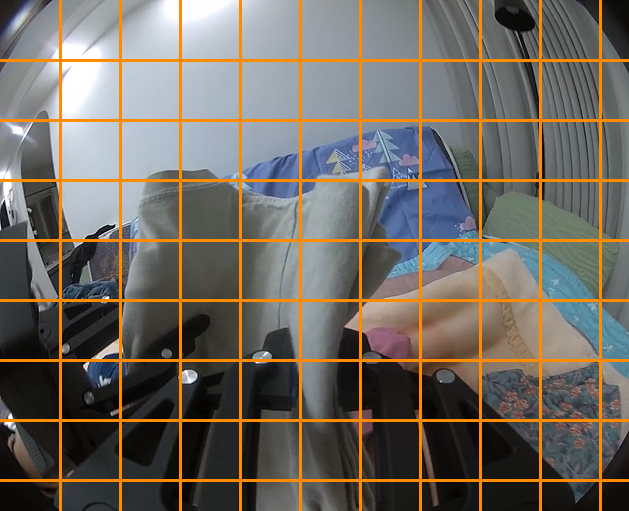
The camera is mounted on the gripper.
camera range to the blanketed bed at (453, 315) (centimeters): 35.3
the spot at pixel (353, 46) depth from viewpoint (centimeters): 86.1
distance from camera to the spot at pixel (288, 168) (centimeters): 89.3
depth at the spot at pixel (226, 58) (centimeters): 85.1
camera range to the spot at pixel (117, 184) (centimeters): 100.4
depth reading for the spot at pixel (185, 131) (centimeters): 94.3
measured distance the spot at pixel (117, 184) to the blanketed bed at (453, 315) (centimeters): 159.5
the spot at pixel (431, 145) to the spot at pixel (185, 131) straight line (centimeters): 111.0
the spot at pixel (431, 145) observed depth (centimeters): 82.1
